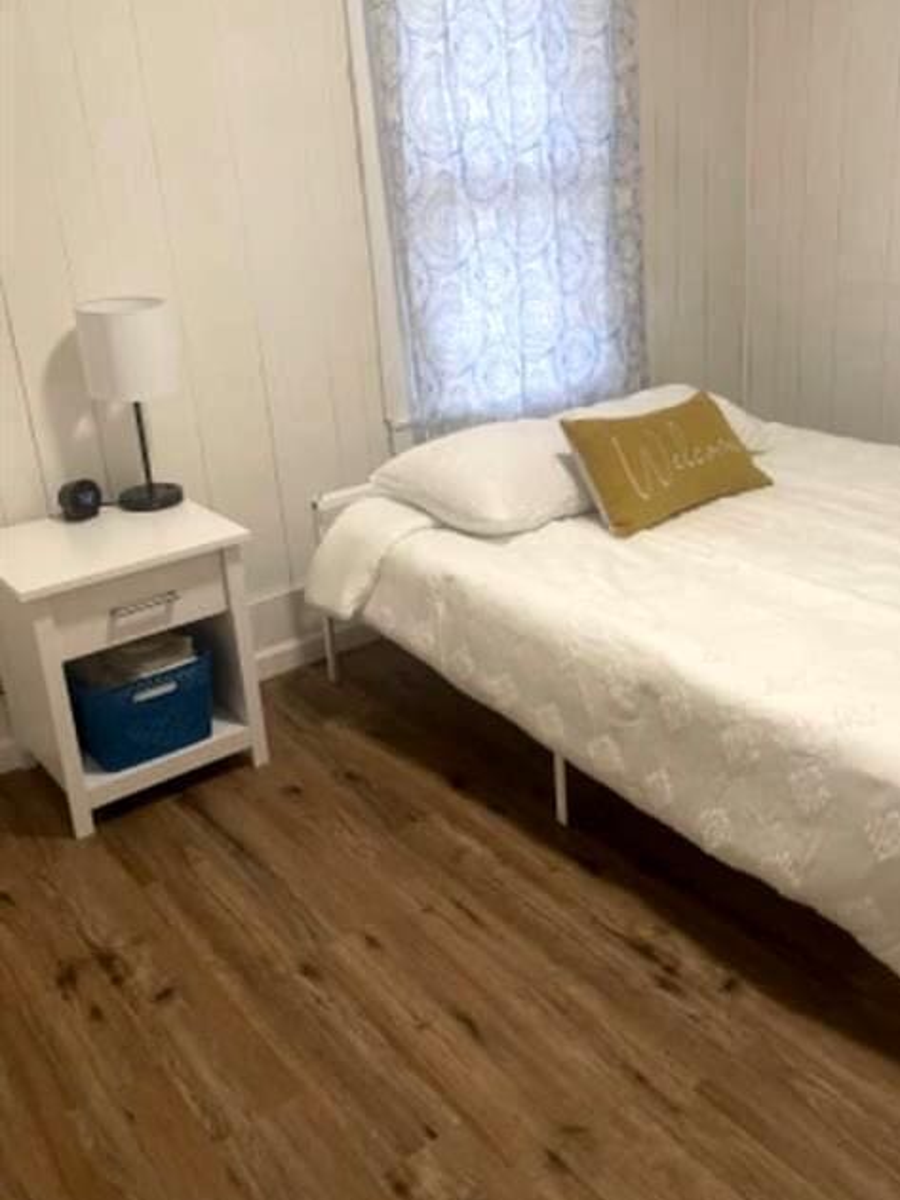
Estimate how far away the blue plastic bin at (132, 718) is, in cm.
247.7
